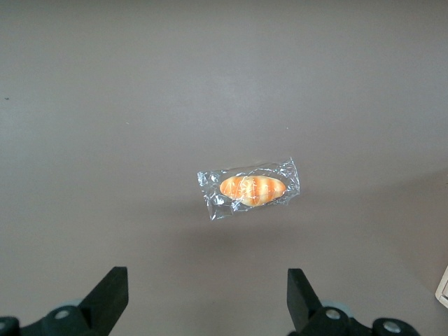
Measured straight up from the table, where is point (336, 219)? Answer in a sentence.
It's 0.0 inches up.

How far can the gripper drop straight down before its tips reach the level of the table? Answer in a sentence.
The tips are 15.9 inches up.

